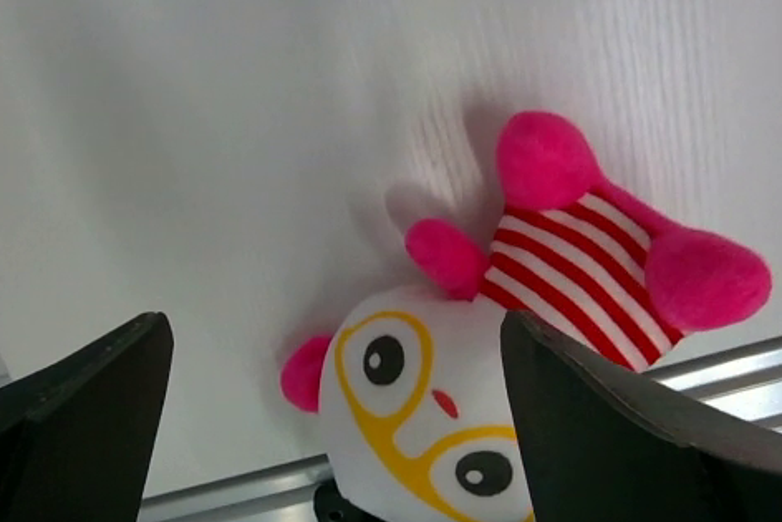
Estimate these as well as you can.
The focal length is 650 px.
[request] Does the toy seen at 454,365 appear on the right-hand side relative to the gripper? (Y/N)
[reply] Y.
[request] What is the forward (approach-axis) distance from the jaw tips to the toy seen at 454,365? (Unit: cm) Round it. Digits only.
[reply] 4
